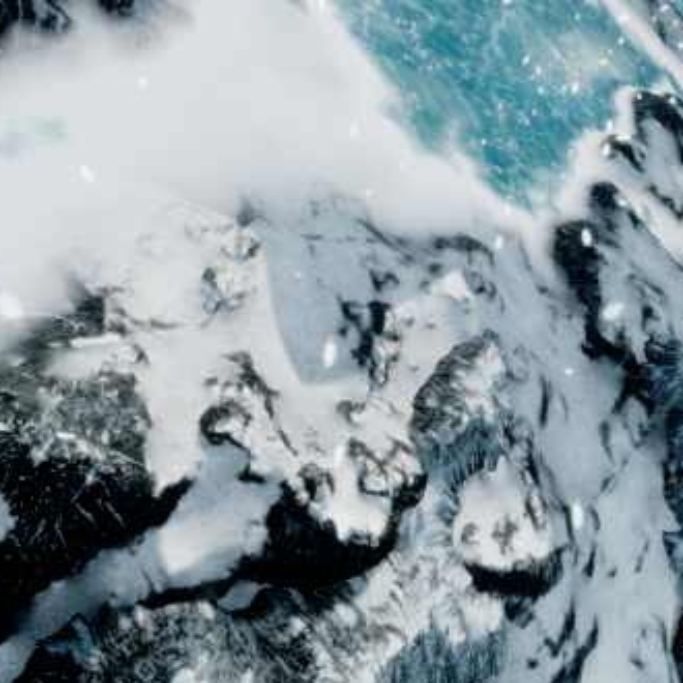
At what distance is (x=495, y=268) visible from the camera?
521 cm

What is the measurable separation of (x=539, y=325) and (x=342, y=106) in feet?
7.80

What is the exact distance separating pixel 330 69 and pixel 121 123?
5.82ft

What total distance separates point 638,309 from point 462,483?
2.83 meters

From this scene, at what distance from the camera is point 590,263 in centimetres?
580

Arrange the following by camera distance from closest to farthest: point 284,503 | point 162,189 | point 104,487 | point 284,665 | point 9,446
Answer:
point 9,446 → point 104,487 → point 284,665 → point 284,503 → point 162,189

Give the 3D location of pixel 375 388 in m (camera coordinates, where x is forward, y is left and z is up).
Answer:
(4.02, -0.23, -0.26)

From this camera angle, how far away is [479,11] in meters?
7.31

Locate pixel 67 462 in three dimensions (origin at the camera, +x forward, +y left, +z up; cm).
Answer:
(269, 95, -41)

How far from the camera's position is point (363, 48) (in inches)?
226

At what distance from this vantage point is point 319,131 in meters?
4.94

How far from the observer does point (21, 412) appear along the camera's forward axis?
113 inches

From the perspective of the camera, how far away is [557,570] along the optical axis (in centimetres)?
424

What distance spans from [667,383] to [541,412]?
57.5 inches

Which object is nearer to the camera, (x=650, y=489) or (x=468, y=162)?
(x=650, y=489)

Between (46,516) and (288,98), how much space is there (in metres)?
3.33

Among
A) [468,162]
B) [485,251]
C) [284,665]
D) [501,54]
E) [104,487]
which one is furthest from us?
[501,54]

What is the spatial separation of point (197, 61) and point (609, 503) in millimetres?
4400

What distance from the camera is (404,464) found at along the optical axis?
12.4ft

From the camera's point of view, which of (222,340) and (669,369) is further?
(669,369)

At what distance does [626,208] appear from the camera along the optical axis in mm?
6646

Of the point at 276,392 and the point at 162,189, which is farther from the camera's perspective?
the point at 162,189

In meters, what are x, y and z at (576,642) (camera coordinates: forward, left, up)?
(4.29, -1.53, -1.92)
